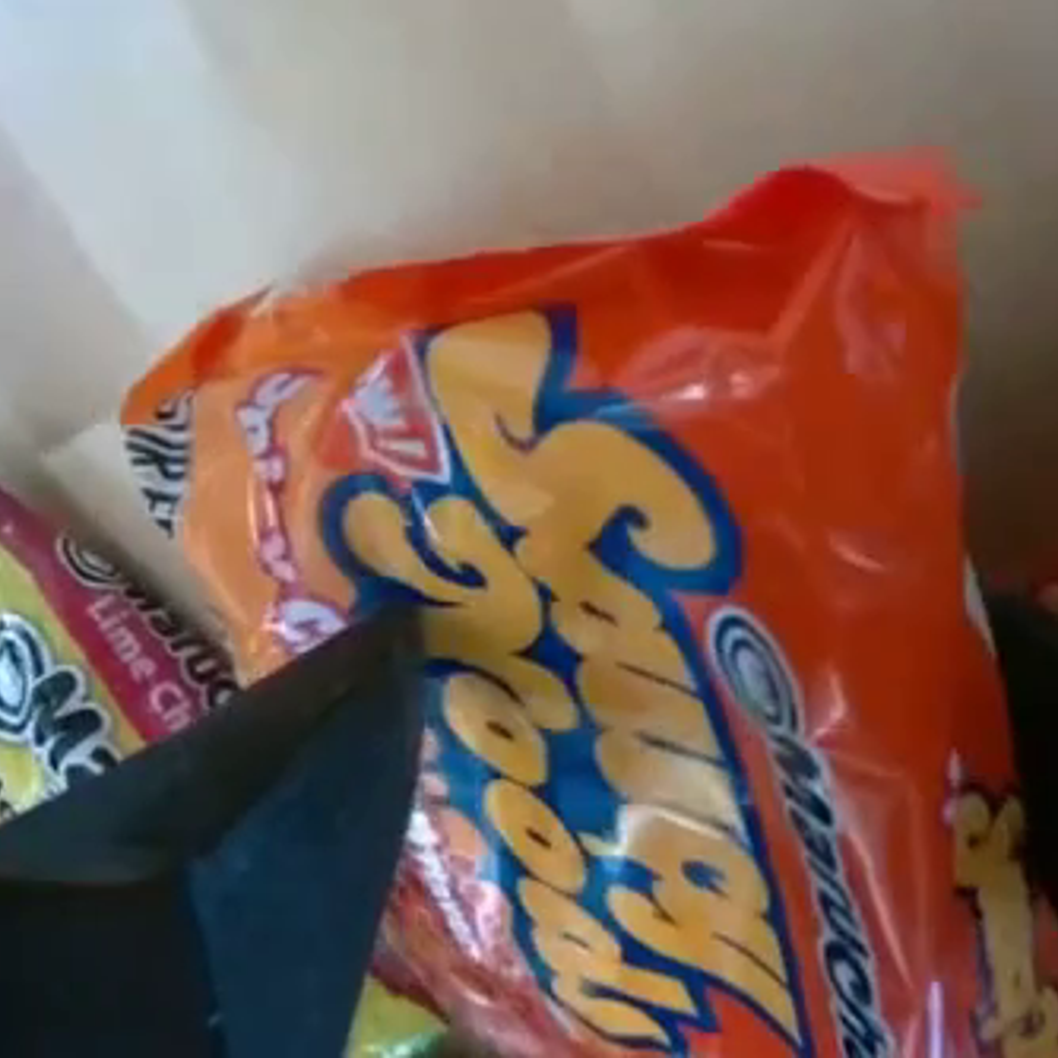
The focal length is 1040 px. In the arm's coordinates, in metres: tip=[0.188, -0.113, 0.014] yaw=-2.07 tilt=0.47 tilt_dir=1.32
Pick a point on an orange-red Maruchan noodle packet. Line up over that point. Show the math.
Orange-red Maruchan noodle packet: at (597, 441)
Spot straight below the gripper: (703, 662)
Gap right in the picture ≈ -0.001 m
Gap up in the picture ≈ 0.034 m
Picture right, in the arm's axes = (cos(yaw), sin(yaw)) = (cos(-2.07), sin(-2.07)) = (-0.479, -0.878)
Picture up, in the arm's axes = (-sin(yaw), cos(yaw)) = (0.878, -0.479)
Move = gap right × picture right + gap up × picture up = -0.001 × (-0.479, -0.878) + 0.034 × (0.878, -0.479) = (0.030, -0.015) m
New position = tip + move = (0.188, -0.113) + (0.030, -0.015) = (0.218, -0.128) m
Distance to move = √(0.030² + (-0.015)²) = 0.034 m
Lined up already (within 0.02 m)? 0.034 ≥ 0.02, so no
